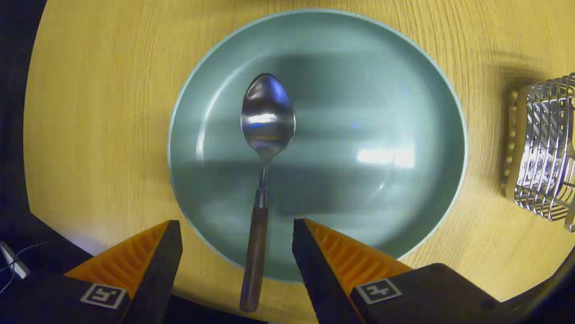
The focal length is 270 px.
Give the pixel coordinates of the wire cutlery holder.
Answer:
(561,148)

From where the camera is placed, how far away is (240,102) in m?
0.19

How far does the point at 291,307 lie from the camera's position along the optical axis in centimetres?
20.7

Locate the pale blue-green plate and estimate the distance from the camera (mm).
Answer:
[410,87], 161 mm

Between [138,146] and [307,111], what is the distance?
16.3 cm

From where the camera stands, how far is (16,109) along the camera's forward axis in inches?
14.75

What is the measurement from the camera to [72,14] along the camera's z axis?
0.23 metres

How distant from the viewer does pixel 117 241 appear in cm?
25.3

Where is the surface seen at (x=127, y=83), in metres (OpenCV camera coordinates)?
(-0.157, -0.086, 0.220)

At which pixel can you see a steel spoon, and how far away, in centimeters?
(263, 177), 18.4 centimeters

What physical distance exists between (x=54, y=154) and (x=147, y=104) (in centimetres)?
20.8

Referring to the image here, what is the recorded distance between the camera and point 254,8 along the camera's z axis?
184mm

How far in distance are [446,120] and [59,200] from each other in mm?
455

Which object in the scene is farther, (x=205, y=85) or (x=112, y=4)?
(x=112, y=4)

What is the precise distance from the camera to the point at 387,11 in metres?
0.16

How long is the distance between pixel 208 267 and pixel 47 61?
0.40 meters

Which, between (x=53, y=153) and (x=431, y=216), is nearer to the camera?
(x=431, y=216)

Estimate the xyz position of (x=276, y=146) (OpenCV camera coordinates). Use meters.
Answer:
(-0.007, -0.012, 0.183)

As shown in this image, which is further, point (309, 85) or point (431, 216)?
point (309, 85)

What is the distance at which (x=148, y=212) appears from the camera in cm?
23.3
